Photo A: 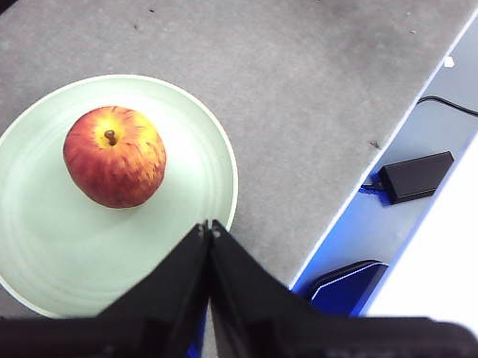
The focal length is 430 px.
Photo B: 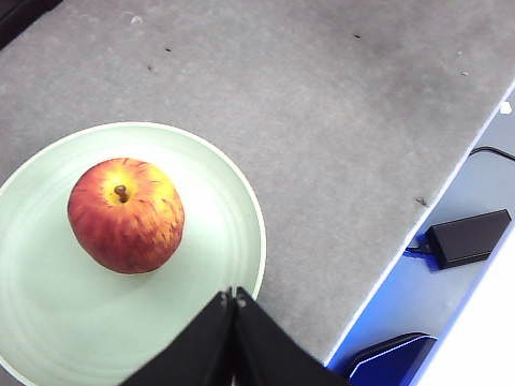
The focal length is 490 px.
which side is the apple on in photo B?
Left

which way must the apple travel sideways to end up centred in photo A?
Right

